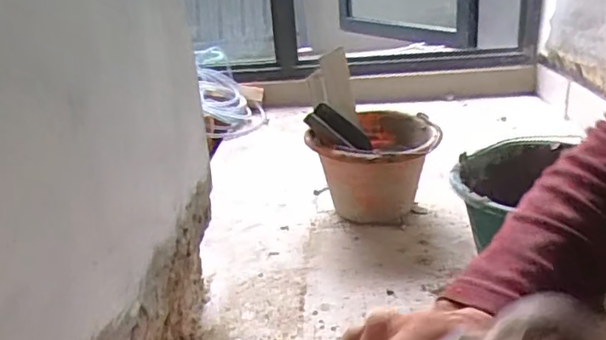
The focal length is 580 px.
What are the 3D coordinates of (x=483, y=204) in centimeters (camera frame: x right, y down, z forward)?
(22.8, 4.3, 72.4)

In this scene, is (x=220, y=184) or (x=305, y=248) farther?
(x=220, y=184)

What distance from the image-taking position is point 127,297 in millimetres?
502

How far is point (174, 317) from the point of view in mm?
745

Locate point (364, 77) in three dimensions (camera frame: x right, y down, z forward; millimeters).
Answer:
(174, -260, 1622)

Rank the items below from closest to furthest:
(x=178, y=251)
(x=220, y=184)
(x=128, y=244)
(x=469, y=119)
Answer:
1. (x=128, y=244)
2. (x=178, y=251)
3. (x=220, y=184)
4. (x=469, y=119)

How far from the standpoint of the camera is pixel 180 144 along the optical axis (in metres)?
0.687

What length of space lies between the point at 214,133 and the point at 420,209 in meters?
0.604

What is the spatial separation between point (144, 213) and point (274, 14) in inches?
47.48

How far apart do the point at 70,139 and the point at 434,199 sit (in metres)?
1.104

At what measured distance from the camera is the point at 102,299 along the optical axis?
45.7 centimetres

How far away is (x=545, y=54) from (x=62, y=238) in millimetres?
1576

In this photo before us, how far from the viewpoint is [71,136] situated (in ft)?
1.360

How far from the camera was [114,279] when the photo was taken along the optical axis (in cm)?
48.2

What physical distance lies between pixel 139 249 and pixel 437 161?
0.958 m

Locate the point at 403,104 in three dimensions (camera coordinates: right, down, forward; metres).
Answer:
(0.290, -0.191, 1.669)

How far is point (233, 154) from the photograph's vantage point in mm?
1429

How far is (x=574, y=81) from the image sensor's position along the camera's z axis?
1.517 m

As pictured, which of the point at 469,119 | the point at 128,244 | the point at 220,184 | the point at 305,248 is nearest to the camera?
the point at 128,244

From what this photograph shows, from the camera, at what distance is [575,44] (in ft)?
4.877

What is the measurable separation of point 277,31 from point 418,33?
1.461 ft

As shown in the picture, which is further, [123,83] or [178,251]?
[178,251]
